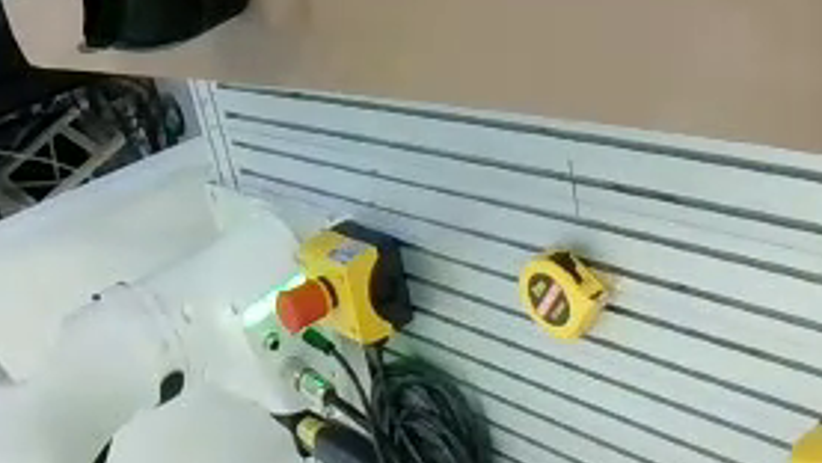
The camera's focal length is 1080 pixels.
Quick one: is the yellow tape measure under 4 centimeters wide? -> Nope
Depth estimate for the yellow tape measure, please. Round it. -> ~71 centimeters
